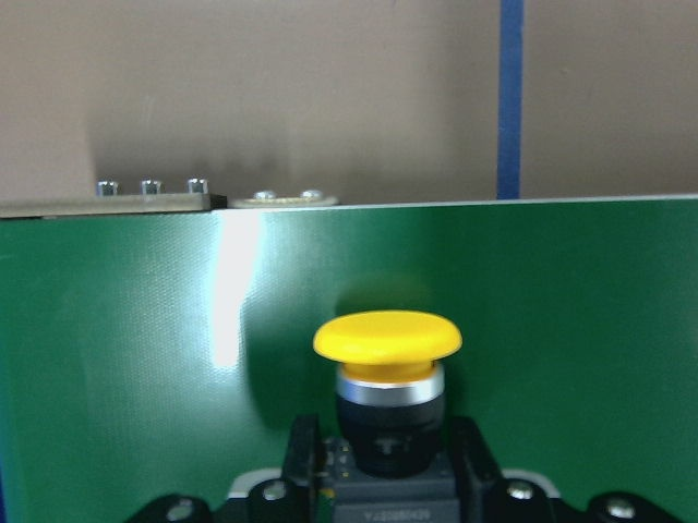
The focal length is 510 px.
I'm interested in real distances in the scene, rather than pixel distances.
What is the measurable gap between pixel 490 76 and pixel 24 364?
208 millimetres

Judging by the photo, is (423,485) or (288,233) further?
(288,233)

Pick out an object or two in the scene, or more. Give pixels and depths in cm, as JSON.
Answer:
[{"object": "yellow button", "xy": [388, 339], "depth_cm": 13.3}]

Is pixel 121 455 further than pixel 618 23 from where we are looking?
No

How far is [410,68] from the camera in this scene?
218 millimetres

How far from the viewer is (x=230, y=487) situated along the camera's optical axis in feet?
0.55

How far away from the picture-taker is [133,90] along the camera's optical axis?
21.9 centimetres

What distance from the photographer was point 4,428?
167 millimetres

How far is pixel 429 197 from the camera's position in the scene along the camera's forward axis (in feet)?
0.73

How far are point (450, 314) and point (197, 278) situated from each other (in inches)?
3.21

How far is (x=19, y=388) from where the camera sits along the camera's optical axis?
16.4 centimetres

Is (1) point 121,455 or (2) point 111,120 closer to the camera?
(1) point 121,455

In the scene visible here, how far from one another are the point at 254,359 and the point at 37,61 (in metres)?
0.17

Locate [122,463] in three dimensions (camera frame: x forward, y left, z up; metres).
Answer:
(0.168, 0.076, -0.067)

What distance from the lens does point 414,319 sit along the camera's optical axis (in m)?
0.15

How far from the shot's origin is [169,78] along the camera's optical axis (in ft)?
0.71

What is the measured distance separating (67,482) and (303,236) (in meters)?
0.11

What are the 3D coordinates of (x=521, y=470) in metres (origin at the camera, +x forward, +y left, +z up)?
(0.167, -0.056, -0.068)
